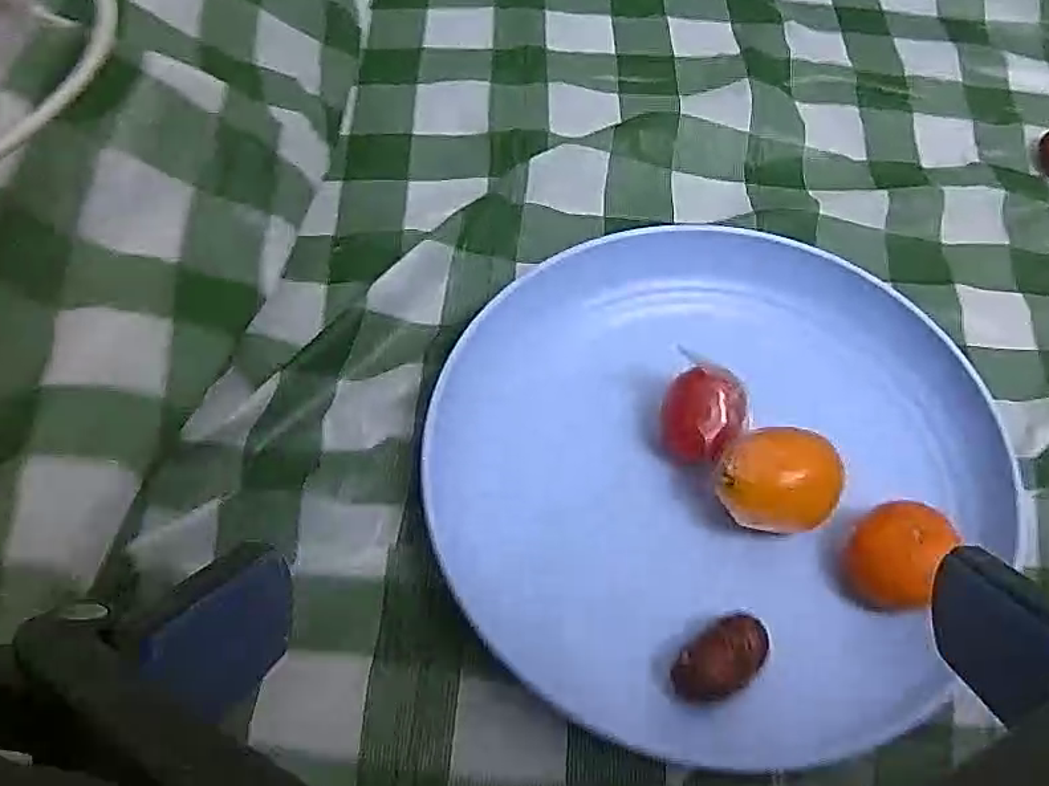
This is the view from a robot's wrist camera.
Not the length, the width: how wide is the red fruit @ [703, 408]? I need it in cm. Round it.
3 cm
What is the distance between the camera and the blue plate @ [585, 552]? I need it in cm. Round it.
30 cm
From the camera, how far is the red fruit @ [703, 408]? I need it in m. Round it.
0.32 m
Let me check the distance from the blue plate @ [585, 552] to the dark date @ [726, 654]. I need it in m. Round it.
0.06 m
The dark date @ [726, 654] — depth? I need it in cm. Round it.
27 cm
